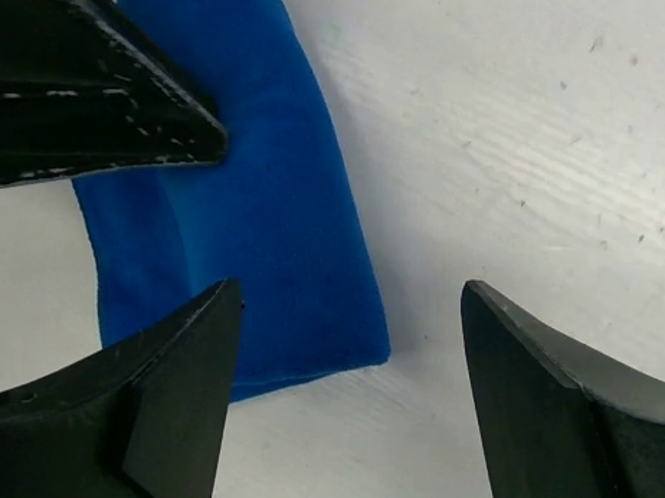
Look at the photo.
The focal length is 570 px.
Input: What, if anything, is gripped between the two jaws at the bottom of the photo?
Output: Nothing; the jaws are open
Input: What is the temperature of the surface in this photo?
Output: Can't tell from the photo
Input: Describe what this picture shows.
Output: A folded blue cloth lies on a whitish, speckled surface, with a scuffed dark object over it at the upper left and two dark gripper jaws at the bottom.
Input: Need depth of the towel at x=251, y=196 from the camera. Measure in centimeters. Round it.
Output: 19
Input: Quick one: the spot at pixel x=182, y=410 or the spot at pixel x=318, y=495, which is farther out from the camera?
Output: spot at pixel x=318, y=495
